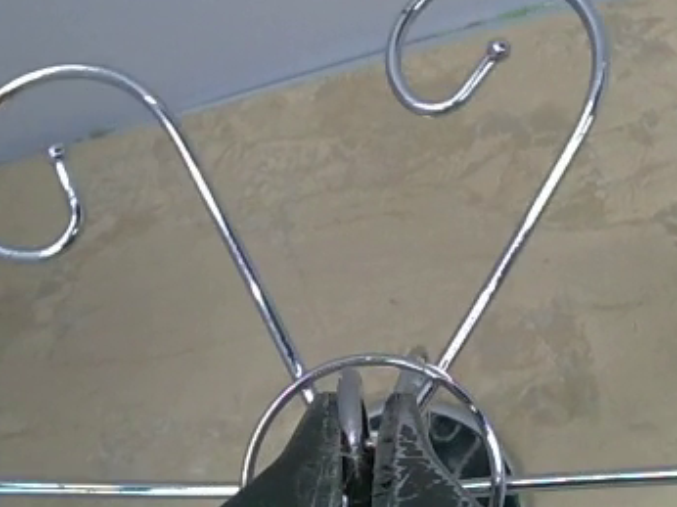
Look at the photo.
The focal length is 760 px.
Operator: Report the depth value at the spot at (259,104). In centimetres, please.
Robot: 58.2
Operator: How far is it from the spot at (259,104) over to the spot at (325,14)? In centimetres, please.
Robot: 8.3
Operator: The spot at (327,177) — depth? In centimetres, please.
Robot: 55.3
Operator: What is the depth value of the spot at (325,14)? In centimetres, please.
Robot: 55.4
